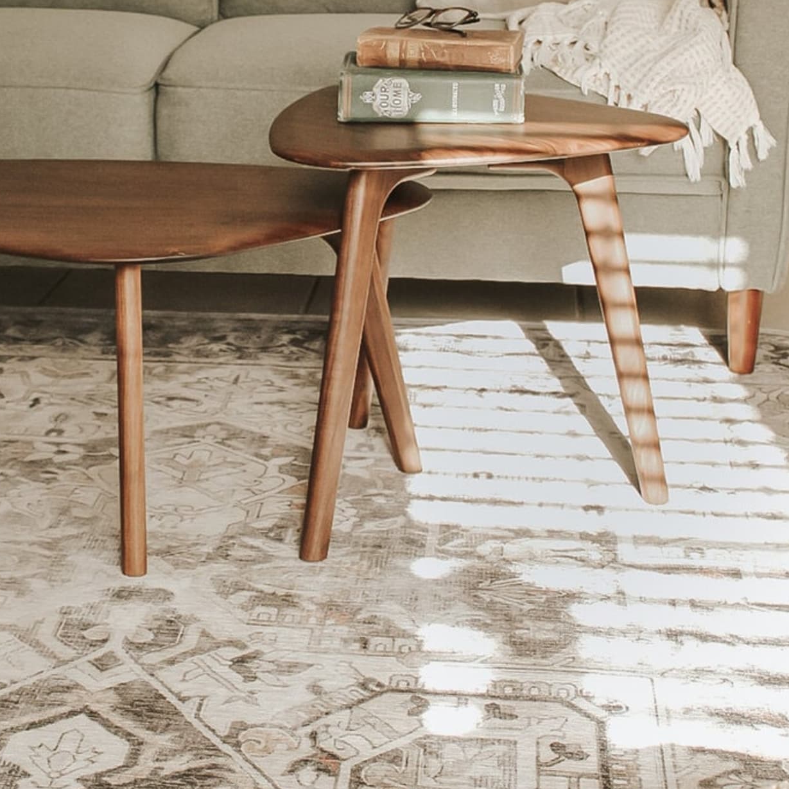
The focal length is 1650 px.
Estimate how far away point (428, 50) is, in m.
2.045
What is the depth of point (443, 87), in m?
2.021
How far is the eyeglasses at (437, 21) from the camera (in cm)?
220.3
